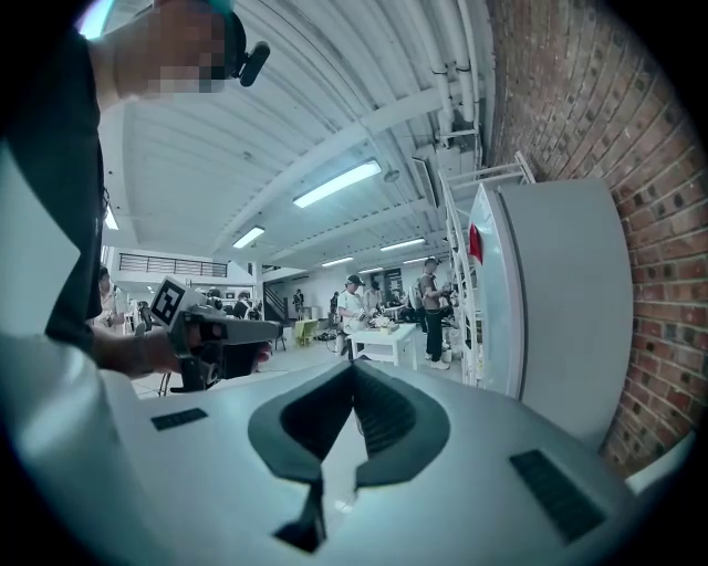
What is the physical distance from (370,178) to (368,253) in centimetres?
228.5

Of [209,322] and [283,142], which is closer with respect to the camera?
[209,322]

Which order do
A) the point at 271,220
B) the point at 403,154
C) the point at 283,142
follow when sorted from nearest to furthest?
the point at 283,142, the point at 403,154, the point at 271,220

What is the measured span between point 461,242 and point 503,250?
573 mm

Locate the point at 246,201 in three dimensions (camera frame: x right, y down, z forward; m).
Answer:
(-1.720, -1.249, 2.257)

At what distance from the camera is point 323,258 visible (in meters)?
4.470

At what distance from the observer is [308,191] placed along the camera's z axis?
183.9 centimetres

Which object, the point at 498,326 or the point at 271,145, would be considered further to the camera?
the point at 271,145

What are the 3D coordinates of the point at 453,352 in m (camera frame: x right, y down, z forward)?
(1.609, 1.176, 2.354)

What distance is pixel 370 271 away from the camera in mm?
4571

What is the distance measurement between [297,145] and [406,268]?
3.758 m

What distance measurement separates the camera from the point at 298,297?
452.0 cm

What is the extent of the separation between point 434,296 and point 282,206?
2.863 metres

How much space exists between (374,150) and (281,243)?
10.458 ft

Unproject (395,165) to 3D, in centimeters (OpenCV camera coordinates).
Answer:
(56.5, -155.7, 197.3)

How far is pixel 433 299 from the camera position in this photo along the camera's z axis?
241.4cm

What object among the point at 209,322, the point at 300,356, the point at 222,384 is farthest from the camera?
the point at 300,356

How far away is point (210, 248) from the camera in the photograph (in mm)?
3364

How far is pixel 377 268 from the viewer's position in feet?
14.565

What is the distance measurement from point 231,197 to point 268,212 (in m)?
0.692

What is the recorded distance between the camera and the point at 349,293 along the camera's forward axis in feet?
7.998

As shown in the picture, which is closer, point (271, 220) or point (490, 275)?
point (490, 275)

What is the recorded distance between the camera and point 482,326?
0.746 m
